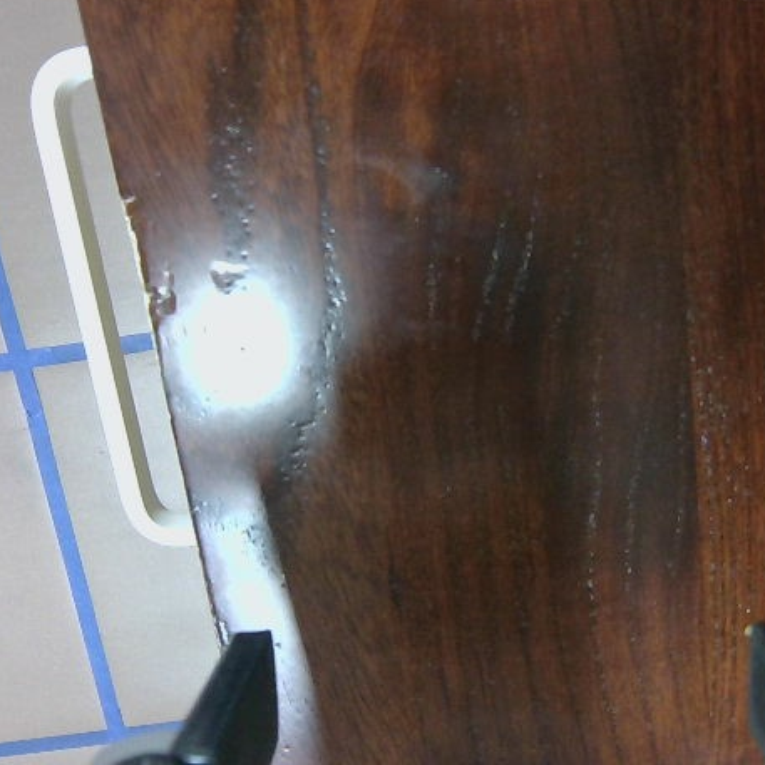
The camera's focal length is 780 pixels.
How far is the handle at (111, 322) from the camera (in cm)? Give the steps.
True span ≈ 16.6 cm
Edge pixels: (53, 57), (160, 543)
Span in pixels = sqrt((160 - 53)^2 + (543 - 57)^2) = 498 px
Depth = focal length * true span / span in pixels = 780 * 16.6 / 498 = 26.0 cm
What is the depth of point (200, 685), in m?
0.471
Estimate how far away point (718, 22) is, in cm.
19.8
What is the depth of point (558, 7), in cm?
19.7
